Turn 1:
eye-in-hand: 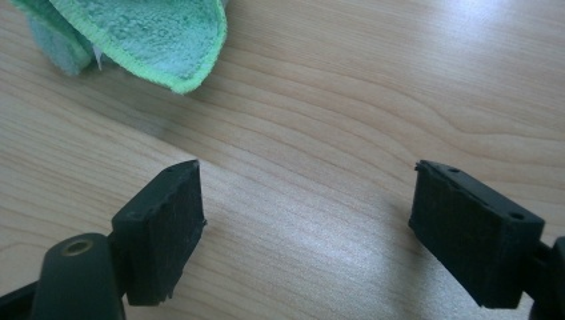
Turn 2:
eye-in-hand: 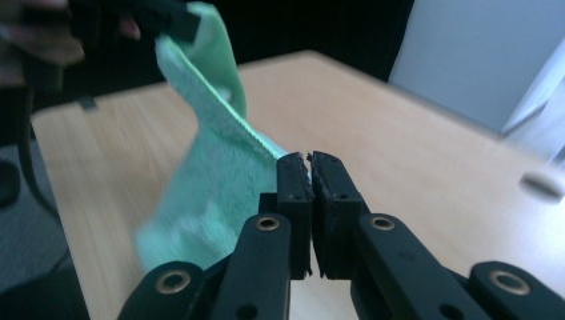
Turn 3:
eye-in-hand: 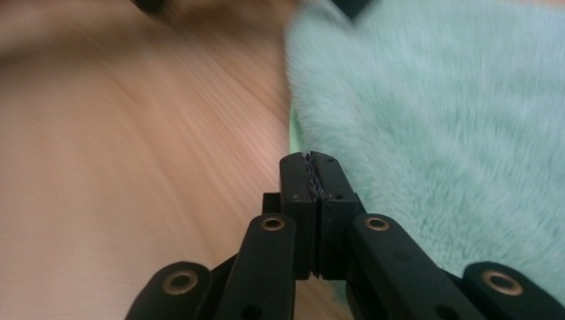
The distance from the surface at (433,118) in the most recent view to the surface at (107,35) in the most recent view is 11.5 inches.
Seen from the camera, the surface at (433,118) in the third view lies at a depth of 6.5 inches.
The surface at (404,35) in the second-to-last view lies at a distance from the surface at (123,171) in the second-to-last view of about 77.9 inches.
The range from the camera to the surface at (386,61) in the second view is 78.1 inches.
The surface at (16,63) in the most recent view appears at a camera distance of 10.3 inches.
